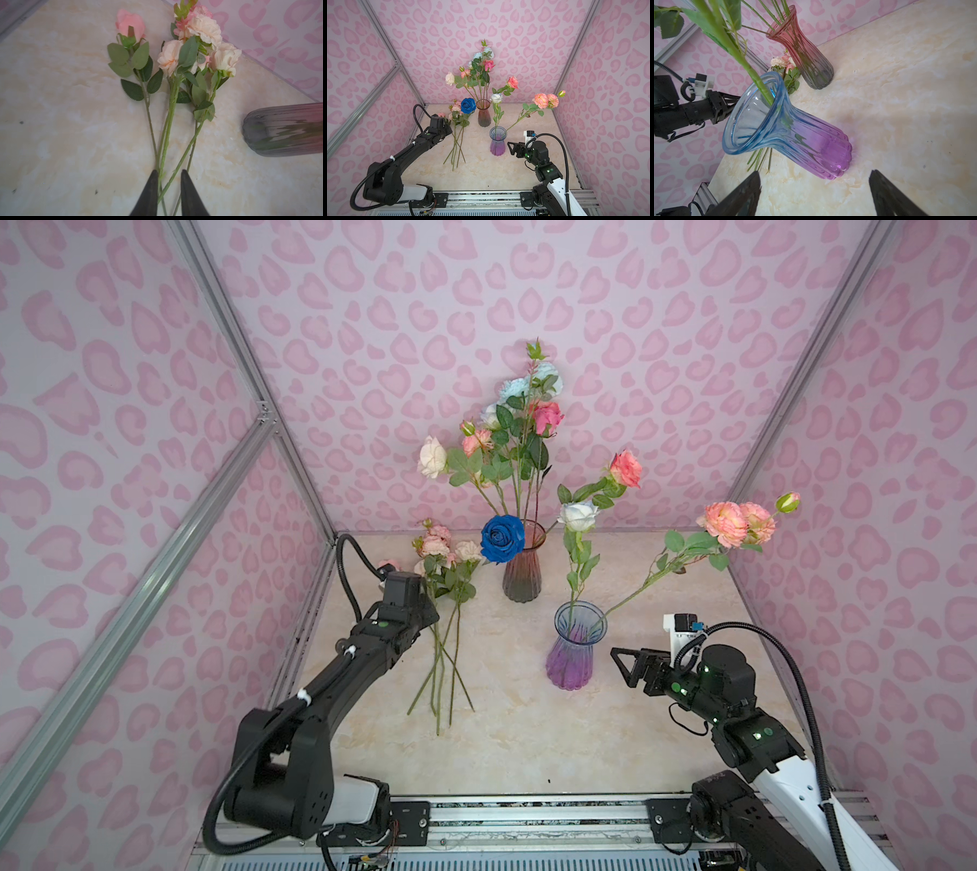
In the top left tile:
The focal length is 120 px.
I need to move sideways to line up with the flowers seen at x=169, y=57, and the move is 0.005 metres to the right.
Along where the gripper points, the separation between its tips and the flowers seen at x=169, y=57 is 0.165 metres.
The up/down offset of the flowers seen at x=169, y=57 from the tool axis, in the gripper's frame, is 0.065 metres up.
